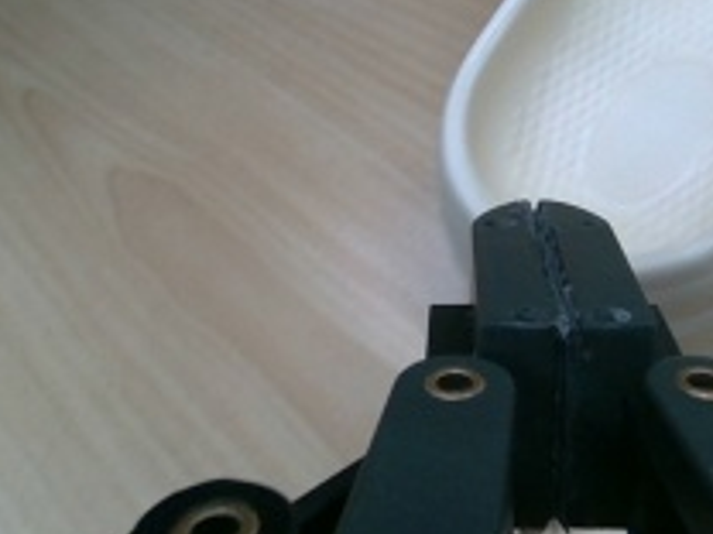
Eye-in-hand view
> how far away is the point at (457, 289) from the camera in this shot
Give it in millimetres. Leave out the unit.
186
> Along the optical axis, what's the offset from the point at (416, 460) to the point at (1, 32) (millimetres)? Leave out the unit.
235
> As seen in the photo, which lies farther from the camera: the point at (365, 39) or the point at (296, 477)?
point at (365, 39)
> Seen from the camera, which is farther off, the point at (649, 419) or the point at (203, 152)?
point at (203, 152)
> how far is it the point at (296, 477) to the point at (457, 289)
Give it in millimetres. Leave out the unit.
58
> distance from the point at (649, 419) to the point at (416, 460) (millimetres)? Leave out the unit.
23
